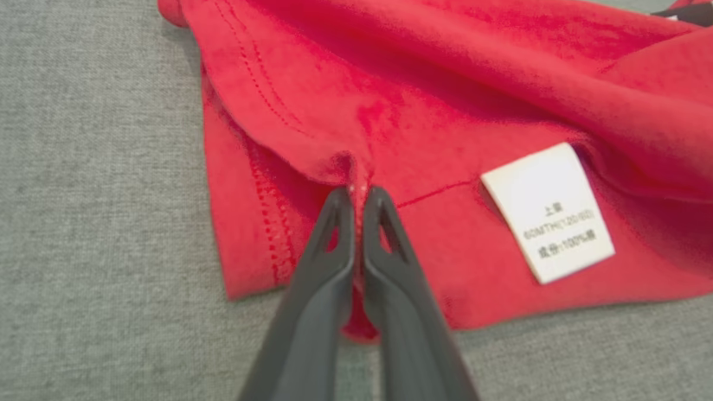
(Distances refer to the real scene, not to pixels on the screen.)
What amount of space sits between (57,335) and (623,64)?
20.6 cm

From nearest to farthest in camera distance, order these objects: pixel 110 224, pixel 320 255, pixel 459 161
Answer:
pixel 320 255
pixel 110 224
pixel 459 161

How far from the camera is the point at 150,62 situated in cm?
14.5

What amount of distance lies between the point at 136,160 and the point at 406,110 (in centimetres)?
9.0

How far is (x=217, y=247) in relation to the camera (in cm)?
11.9

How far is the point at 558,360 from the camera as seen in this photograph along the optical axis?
12.9 centimetres

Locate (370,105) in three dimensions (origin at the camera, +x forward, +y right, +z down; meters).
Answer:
(0.149, 0.005, -0.034)

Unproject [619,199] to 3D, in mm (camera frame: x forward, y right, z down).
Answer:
(150, 92, -1)

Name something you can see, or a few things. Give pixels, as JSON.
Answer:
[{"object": "label", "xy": [549, 212]}]

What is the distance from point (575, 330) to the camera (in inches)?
5.33

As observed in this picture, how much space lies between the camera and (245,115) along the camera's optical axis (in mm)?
133

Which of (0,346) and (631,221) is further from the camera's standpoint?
(631,221)

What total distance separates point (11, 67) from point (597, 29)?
0.215 m

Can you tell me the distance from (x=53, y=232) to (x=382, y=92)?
11.1cm

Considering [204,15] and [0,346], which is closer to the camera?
[0,346]

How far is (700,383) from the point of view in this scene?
13.9 cm

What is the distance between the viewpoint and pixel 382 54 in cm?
15.3

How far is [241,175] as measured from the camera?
0.419 feet
